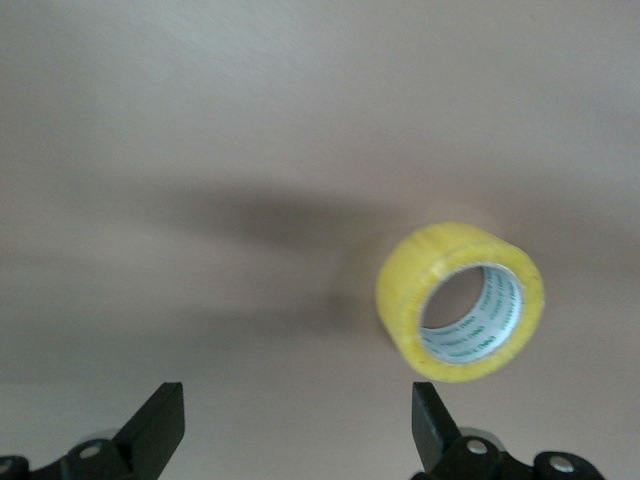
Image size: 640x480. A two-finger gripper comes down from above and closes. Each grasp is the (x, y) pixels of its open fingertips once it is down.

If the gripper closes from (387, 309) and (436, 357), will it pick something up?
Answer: No

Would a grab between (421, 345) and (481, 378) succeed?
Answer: No

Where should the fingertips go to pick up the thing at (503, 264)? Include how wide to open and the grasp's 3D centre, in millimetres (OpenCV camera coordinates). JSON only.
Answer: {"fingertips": [[472, 277], [516, 233]], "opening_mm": 47, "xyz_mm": [131, 9, 297]}

